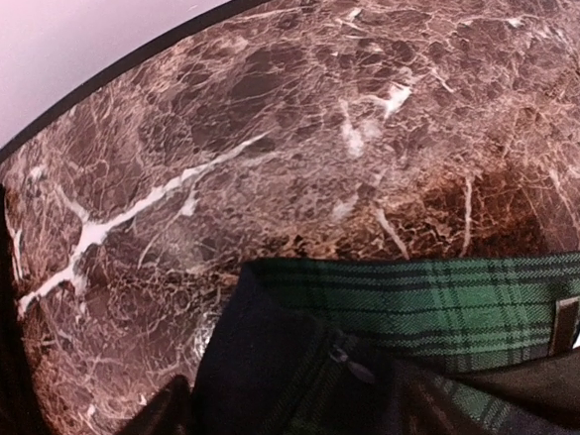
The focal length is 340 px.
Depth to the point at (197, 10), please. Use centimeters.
17.9 centimeters

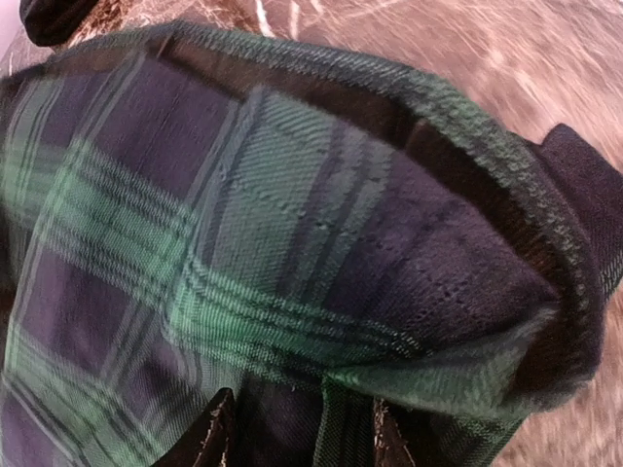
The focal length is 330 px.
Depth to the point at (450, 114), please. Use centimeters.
9.5 centimeters

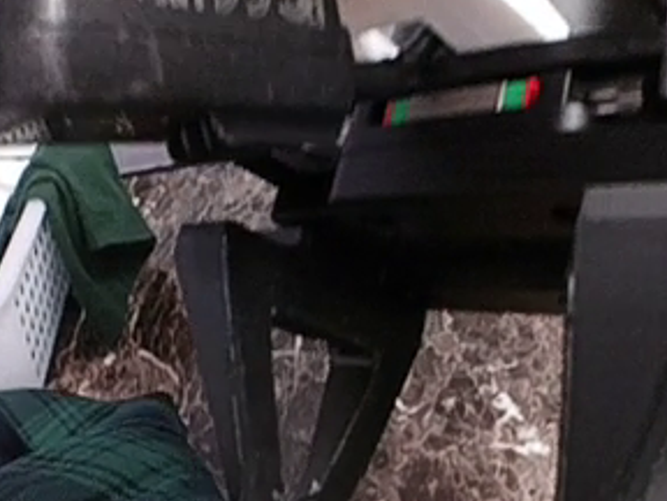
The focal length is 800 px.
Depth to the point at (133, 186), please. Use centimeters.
61.1 centimeters

